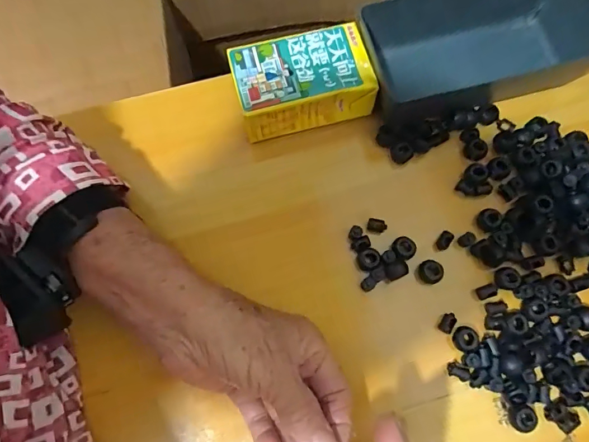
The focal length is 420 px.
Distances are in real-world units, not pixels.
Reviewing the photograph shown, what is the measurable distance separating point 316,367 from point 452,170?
0.20 meters

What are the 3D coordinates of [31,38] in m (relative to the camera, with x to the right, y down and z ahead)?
(-0.767, -0.533, 1.219)

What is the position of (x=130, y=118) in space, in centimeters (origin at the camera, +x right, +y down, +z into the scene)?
(-13.9, -8.7, 35.4)

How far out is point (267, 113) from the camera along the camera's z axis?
315mm

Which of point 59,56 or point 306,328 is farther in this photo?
point 59,56

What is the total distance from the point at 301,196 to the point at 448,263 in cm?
12.7

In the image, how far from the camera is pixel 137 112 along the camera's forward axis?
35.6cm

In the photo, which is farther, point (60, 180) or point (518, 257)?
point (518, 257)

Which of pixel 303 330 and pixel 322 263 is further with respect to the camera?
pixel 322 263

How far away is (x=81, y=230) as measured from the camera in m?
0.25

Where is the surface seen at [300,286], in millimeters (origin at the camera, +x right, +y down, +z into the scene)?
(4, 50, 316)

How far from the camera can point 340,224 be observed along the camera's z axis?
328 millimetres

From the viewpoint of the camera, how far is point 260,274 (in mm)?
315

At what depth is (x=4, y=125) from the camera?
0.832 feet

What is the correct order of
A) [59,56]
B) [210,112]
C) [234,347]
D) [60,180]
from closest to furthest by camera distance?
[234,347] → [60,180] → [210,112] → [59,56]

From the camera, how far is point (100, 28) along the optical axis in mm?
1246

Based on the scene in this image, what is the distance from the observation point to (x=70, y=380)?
0.28 meters

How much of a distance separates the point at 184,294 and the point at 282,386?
0.246 ft

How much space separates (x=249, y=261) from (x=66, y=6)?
123.2cm

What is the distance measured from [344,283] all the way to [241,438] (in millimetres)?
130

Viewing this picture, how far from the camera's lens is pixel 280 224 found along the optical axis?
327 mm

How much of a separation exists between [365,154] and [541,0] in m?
0.21

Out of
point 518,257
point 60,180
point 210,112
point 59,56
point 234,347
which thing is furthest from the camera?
point 59,56
